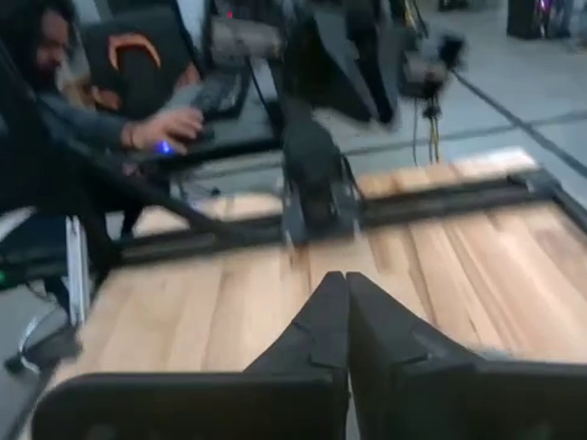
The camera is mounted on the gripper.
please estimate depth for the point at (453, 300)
48.3 cm.
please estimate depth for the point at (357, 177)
76.8 cm.
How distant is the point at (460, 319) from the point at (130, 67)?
207.2 cm.
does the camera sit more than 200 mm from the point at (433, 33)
Yes.
